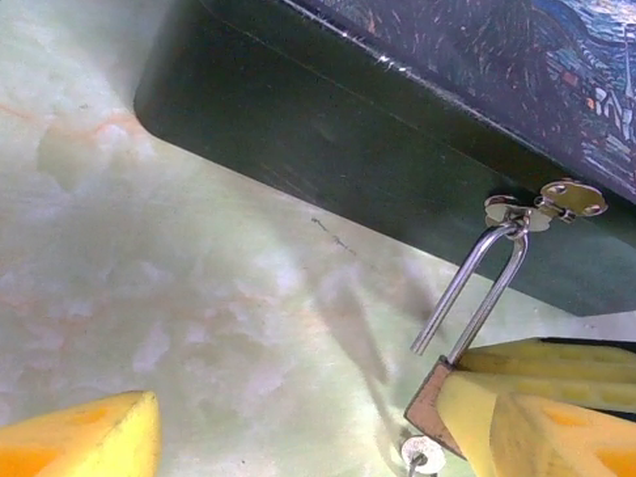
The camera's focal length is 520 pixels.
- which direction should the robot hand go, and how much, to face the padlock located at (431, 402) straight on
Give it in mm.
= right by 37, then down by 71
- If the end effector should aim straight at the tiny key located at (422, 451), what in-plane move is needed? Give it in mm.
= right by 37, then down by 97
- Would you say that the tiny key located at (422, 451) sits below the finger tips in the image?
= yes
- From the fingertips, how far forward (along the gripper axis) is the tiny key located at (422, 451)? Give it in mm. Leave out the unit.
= 60
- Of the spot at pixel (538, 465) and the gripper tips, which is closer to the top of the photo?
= the gripper tips
